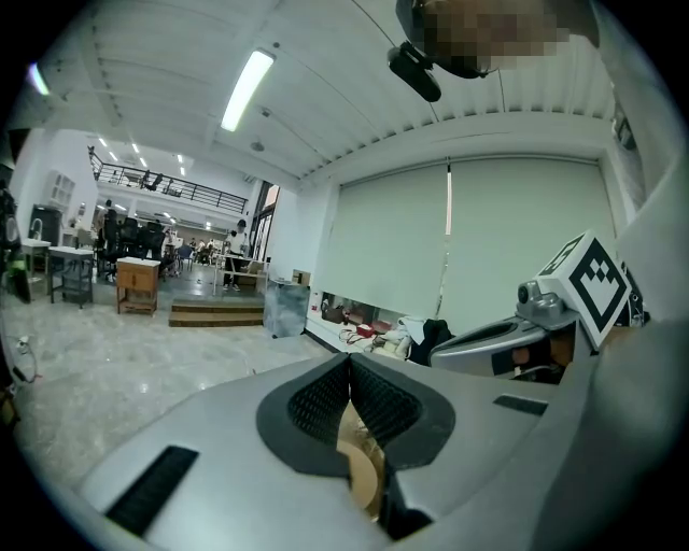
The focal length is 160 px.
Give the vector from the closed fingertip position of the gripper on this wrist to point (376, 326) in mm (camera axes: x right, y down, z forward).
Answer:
(388, 633, 1905)

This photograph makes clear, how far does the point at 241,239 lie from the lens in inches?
120.69

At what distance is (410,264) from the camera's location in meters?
1.706

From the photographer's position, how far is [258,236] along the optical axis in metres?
4.557

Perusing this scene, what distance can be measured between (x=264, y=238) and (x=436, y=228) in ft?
14.127

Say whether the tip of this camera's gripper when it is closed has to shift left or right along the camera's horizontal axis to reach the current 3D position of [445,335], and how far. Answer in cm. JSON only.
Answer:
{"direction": "right", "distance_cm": 80.1}

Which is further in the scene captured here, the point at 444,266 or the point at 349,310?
the point at 349,310

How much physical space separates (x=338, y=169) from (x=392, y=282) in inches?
73.57

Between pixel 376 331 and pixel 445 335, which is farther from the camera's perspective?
pixel 376 331

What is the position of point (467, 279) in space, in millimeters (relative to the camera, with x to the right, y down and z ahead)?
(1139, 54, 1305)

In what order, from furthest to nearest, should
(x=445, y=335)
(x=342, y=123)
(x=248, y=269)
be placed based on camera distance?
(x=248, y=269), (x=342, y=123), (x=445, y=335)

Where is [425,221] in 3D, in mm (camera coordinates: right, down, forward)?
(876, -574, 1623)

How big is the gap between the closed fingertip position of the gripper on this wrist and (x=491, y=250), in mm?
1707

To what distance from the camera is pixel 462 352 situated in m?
0.113

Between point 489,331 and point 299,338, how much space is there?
248.1cm

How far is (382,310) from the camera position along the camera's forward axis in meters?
1.998

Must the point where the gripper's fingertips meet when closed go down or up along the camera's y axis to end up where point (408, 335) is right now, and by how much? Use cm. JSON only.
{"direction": "down", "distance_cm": 51.2}

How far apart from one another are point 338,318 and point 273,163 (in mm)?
2962

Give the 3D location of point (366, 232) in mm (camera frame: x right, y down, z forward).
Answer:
(284, -549, 2141)

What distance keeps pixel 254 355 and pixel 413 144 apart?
294.7cm

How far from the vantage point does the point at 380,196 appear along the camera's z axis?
204.1 cm

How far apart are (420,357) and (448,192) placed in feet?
5.546

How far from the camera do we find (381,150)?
5.644 ft

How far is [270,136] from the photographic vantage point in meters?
1.808

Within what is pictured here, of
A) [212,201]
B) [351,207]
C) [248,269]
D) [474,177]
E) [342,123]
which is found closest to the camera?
[474,177]

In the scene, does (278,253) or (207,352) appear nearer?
(207,352)

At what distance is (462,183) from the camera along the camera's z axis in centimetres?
135.2
